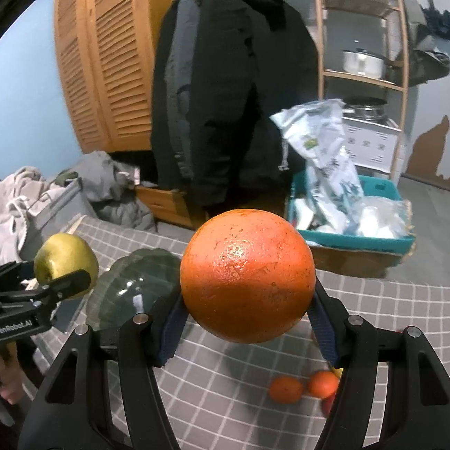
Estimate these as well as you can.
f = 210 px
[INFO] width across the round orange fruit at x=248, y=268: 61 mm
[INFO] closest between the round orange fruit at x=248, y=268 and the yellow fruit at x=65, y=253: The round orange fruit
